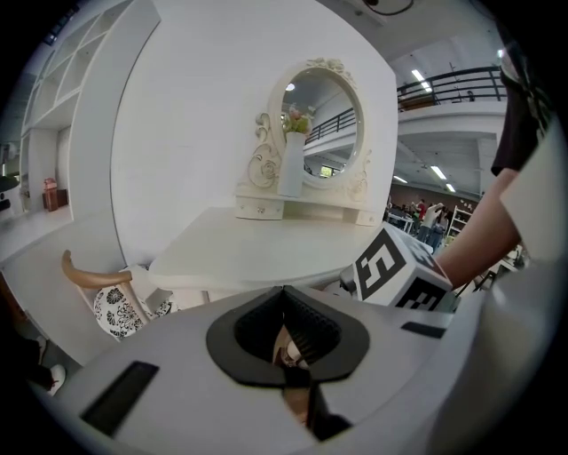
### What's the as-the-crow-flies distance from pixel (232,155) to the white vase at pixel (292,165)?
254mm

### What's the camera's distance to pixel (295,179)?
485mm

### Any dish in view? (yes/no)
no

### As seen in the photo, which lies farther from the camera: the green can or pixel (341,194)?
I can't see the green can here.

